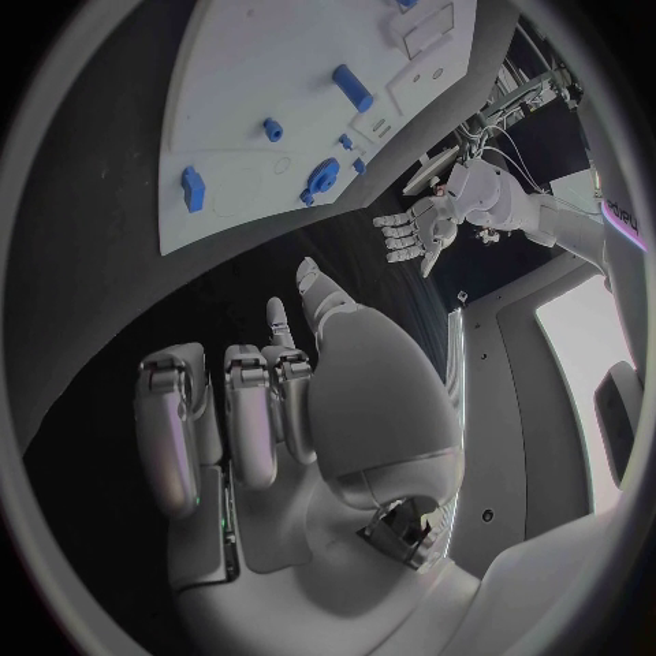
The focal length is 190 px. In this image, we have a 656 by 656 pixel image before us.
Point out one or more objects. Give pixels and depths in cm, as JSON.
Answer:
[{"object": "gear", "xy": [323, 176], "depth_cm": 25.5}]

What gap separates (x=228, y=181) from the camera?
0.493ft

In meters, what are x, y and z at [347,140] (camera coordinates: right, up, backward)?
(0.035, 0.213, -0.206)

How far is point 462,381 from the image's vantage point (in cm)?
178.6

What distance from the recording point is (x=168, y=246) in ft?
0.492

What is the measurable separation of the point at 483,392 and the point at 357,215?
1.923 m

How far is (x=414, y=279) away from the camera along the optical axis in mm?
1956

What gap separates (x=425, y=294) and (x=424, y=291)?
42mm

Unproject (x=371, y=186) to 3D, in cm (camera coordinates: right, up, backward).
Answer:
(15.7, 37.2, -52.2)

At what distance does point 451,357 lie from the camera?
224.3cm

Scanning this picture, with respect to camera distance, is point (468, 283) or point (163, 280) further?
point (468, 283)

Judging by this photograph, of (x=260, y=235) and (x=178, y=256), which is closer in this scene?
(x=178, y=256)

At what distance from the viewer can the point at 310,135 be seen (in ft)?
0.547

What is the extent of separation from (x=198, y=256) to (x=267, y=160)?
14.2 cm

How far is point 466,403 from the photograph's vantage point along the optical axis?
1.566 m

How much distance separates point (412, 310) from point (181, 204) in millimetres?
1809

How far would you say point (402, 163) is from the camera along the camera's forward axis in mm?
486

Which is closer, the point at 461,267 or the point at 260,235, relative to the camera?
the point at 260,235
